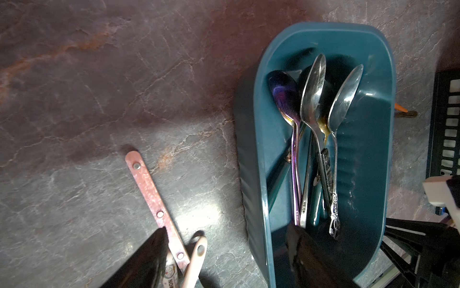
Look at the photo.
Q1. how much left or right till im lined up with the dark teal storage box at column 352, row 44
I need it in inches. Leave out the unit. Use signs: + is left.
A1. -4.5

Q2. For the dark teal storage box at column 352, row 44, give the up-or-down offset from the gripper's boresight in the wrist image. I need it in inches. Leave out the unit. Use signs: + is down.
A2. -3.8

Q3. Side offset from my fingertips to the spoon at column 281, row 83 in inches? Leave out the unit. Use signs: + is left.
A3. -2.3

